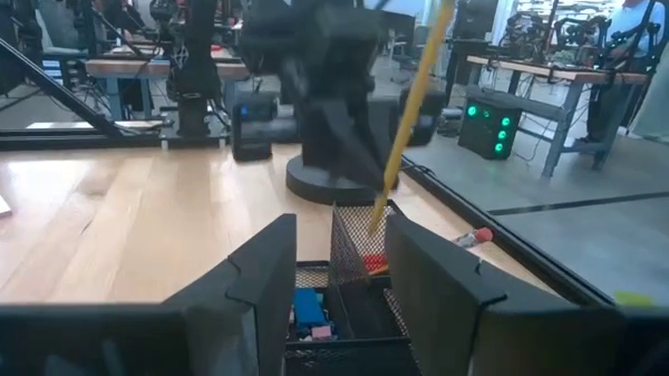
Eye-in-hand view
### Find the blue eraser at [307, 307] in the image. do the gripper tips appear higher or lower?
Higher

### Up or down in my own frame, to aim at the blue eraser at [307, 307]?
Down

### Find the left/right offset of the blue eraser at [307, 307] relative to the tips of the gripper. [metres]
0.013 m left

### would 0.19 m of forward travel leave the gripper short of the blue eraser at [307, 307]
No

